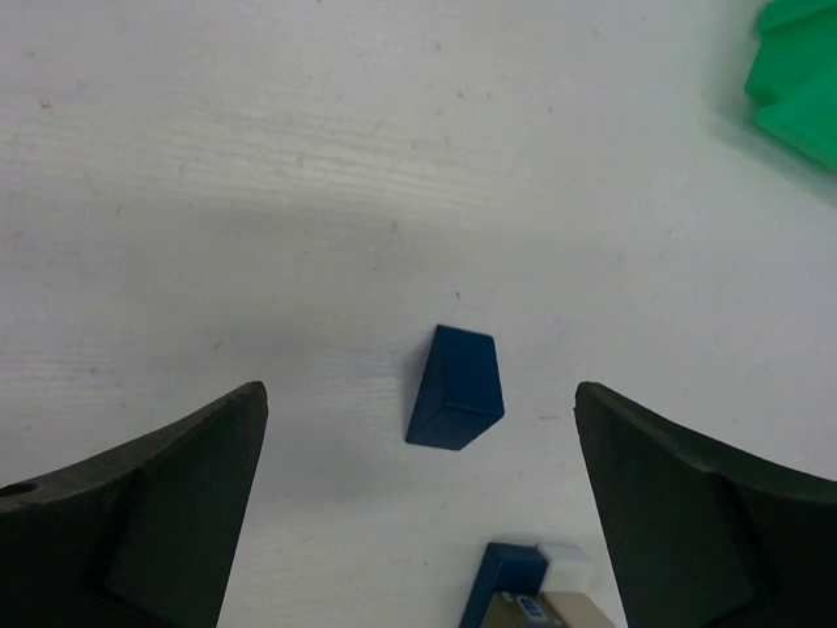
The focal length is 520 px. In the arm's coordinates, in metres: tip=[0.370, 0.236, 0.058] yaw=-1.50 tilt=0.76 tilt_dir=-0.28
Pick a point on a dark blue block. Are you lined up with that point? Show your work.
Dark blue block: at (458, 406)
Going straight down, the gripper lands at: (374, 337)
Offset right in the image ≈ 0.029 m
Offset up in the image ≈ -0.025 m
Image right, in the arm's axes = (cos(yaw), sin(yaw)) = (cos(-1.50), sin(-1.50)) = (0.071, -0.997)
Image up, in the arm's axes = (-sin(yaw), cos(yaw)) = (0.997, 0.071)
Move = offset right × image right + offset up × image up = 0.029 × (0.071, -0.997) + (-0.025) × (0.997, 0.071) = (-0.023, -0.031) m
New position = tip + move = (0.370, 0.236) + (-0.023, -0.031) = (0.347, 0.205) m
Distance to move = √((-0.023)² + (-0.031)²) = 0.039 m
Lined up (within 0.02 m)? 0.039 ≥ 0.02, so no
